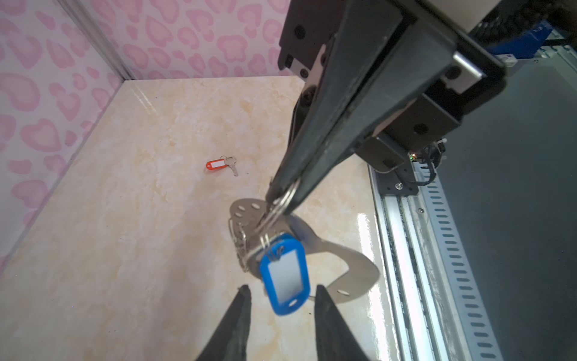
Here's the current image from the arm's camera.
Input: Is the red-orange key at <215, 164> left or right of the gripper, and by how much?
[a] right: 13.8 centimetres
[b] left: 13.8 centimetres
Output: [b]
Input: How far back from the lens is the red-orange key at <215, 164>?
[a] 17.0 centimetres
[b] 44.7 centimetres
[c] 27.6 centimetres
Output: [b]
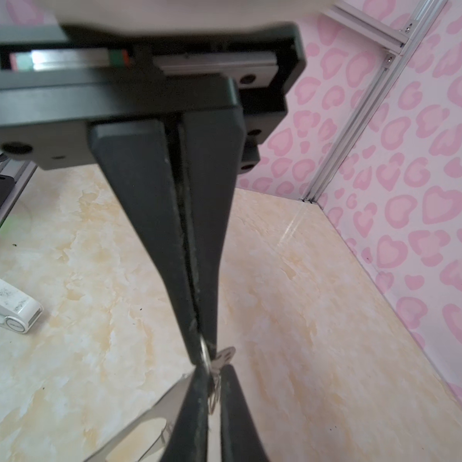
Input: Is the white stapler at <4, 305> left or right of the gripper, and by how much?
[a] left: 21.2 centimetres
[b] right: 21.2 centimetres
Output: [a]
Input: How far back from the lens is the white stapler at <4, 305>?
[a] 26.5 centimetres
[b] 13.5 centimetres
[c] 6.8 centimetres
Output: [a]
